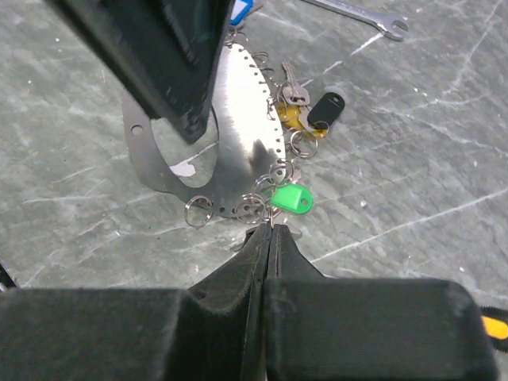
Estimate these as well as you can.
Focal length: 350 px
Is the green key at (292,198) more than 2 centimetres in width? yes
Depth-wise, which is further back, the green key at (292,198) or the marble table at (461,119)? My answer is the marble table.
